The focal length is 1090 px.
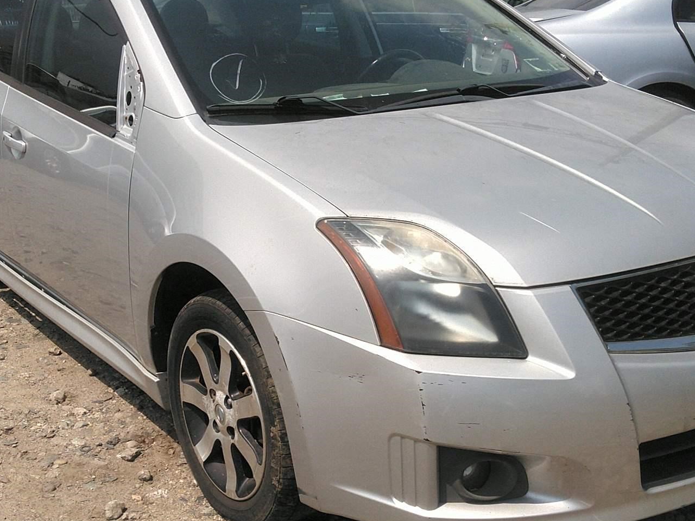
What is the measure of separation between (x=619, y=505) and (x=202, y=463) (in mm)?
1308

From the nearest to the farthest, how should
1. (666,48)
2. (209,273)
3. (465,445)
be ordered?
(465,445) < (209,273) < (666,48)

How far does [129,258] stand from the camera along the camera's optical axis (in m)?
3.52

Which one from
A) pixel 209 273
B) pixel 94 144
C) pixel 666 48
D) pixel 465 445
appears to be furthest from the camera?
pixel 666 48

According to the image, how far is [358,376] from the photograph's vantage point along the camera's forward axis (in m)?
2.69

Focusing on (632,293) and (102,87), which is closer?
(632,293)

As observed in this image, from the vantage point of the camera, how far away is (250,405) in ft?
10.1

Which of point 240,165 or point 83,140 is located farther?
point 83,140

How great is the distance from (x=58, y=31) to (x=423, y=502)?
2.45 metres

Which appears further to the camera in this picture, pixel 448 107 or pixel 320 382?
pixel 448 107

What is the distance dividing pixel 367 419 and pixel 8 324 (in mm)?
3050

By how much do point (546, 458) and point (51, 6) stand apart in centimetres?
274

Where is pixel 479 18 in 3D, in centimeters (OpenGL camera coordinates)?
(53, 97, -436)

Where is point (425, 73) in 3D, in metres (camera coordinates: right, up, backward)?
(0.28, 0.67, -3.89)

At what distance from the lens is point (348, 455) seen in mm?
2787

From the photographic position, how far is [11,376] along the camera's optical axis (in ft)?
15.1

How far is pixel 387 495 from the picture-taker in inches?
109

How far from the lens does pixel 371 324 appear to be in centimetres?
267

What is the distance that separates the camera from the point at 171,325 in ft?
11.4

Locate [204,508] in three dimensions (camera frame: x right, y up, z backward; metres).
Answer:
(-0.46, -0.80, -3.48)

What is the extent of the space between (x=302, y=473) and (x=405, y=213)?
2.48ft

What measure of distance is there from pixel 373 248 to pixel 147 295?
1.00 m

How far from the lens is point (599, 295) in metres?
2.70
